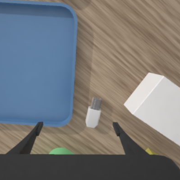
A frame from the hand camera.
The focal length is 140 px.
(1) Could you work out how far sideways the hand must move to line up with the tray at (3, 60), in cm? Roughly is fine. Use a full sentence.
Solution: The side offset from the fingertips to the tray at (3, 60) works out to 10 centimeters left.
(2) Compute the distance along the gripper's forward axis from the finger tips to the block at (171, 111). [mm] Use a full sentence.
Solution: The block at (171, 111) lies ahead of the gripper tips, along the gripper axis, by 17 millimeters.
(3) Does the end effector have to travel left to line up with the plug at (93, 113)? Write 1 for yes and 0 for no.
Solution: 0
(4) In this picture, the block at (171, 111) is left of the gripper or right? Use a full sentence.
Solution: With the gripper as reference, the block at (171, 111) sits to the right.
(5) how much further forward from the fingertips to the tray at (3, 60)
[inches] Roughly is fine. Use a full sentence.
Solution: To be level with the tray at (3, 60), the gripper must still advance 2 inches.
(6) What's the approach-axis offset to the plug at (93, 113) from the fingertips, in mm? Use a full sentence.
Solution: The gripper's remaining advance to be level with the plug at (93, 113) is 40 millimeters.
